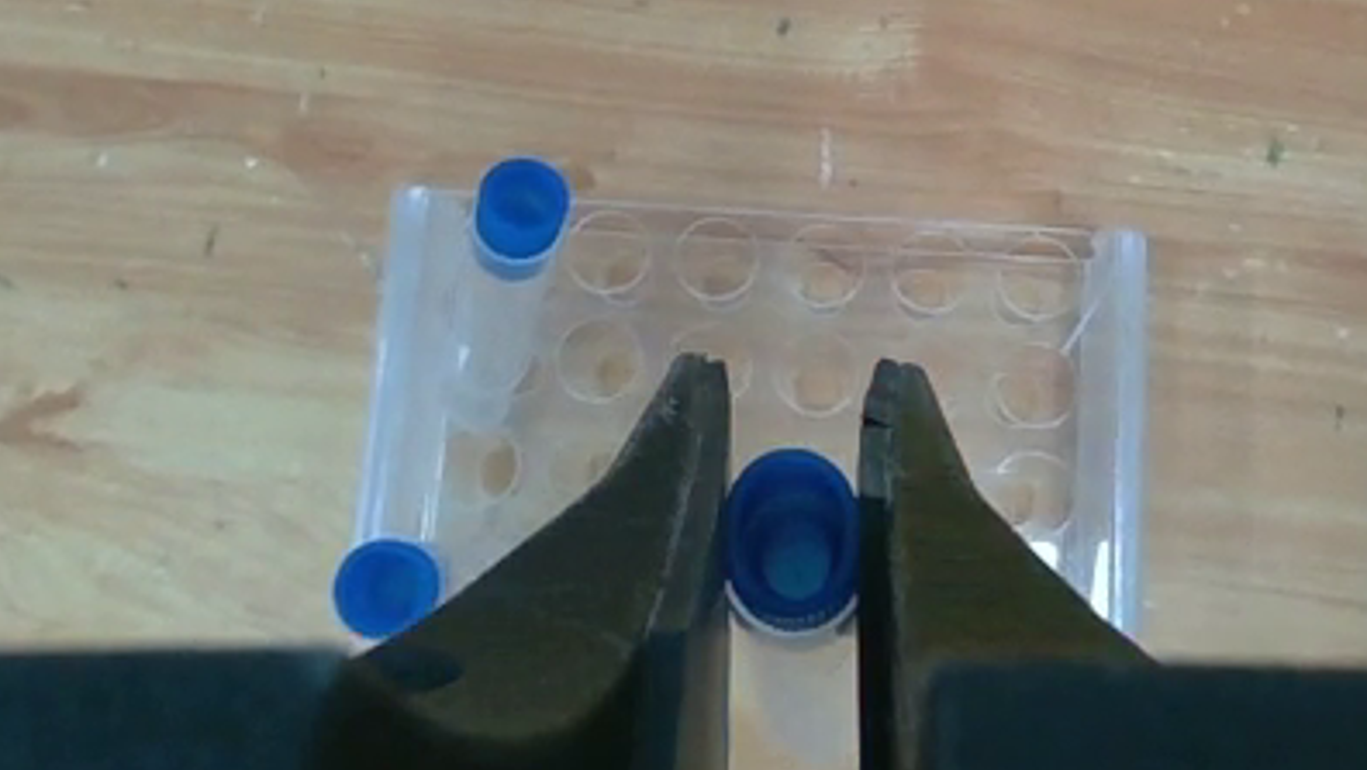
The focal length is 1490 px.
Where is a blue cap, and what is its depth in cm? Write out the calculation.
Pixel: (792, 502)
Opposite edges: (790, 450), (790, 633)
Apparent size = 633 - 450 = 183 px
True size ≈ 1.5 cm
Depth = focal length · true size / apparent size = 1490 · 1.5 / 183 = 12.2 cm
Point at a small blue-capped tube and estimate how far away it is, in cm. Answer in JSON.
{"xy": [526, 191], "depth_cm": 20.9}
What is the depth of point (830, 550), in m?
0.121
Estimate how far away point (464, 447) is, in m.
0.282
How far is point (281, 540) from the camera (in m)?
0.278
